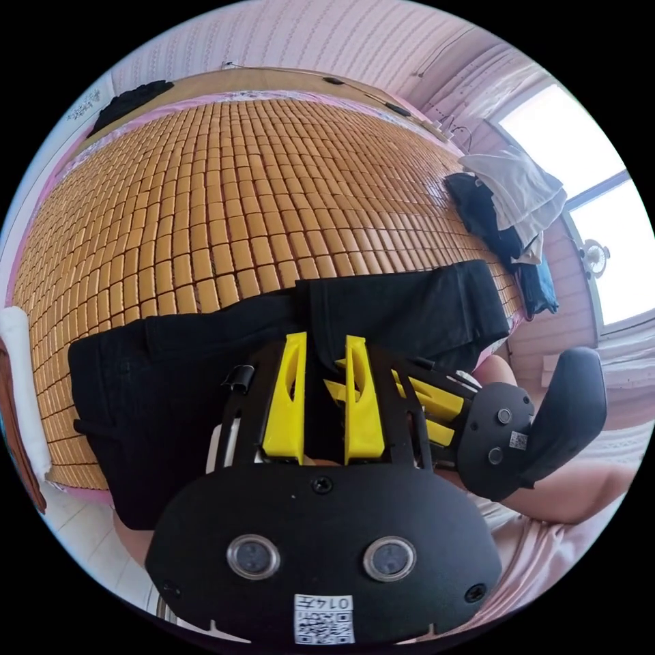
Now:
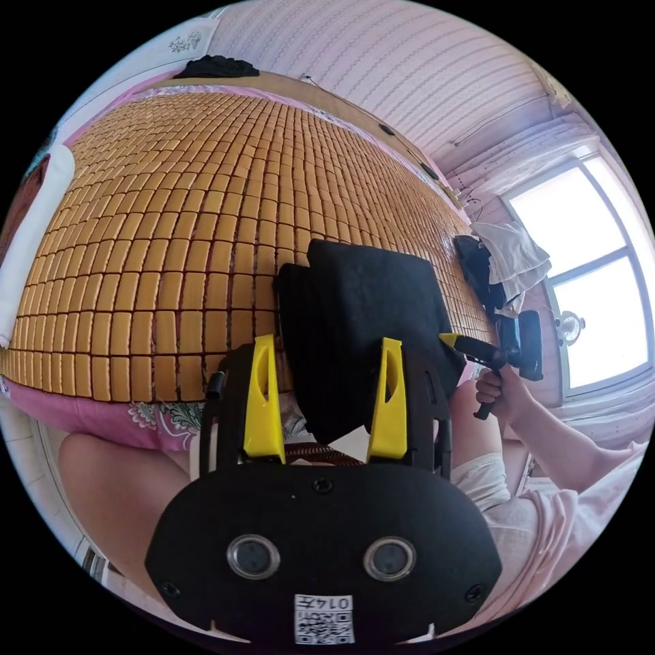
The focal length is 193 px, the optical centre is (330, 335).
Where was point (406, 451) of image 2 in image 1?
on the gripper
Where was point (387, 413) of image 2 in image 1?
moved
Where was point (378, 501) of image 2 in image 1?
on the gripper
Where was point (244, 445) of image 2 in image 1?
on the gripper
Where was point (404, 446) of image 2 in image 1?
on the gripper
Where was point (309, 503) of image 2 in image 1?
on the gripper
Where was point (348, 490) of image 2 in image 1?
on the gripper
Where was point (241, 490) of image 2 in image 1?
on the gripper
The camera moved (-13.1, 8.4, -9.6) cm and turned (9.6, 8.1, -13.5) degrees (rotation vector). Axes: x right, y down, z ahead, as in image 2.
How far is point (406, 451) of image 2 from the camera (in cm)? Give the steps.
In image 1: it moves with the camera, so can't triangulate
Depth ~ 6.0 cm
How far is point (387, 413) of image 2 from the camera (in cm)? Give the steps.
In image 1: it moved, so can't triangulate
Depth ~ 7.3 cm
